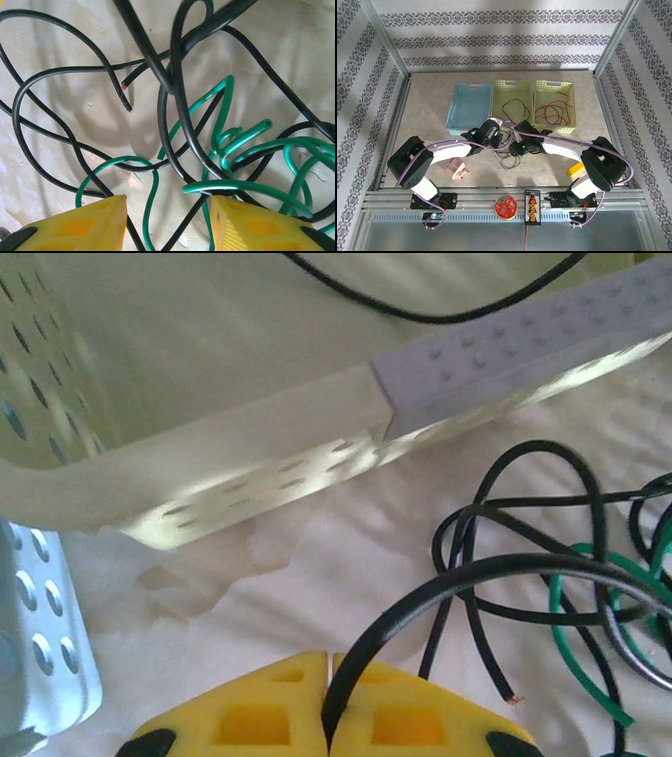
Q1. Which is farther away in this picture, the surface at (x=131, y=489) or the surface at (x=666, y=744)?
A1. the surface at (x=666, y=744)

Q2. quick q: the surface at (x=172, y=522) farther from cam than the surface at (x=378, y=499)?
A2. no

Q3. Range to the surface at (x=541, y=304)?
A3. around 3.4 in

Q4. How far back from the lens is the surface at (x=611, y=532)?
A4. around 6.6 in

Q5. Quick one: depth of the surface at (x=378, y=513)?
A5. around 6.4 in

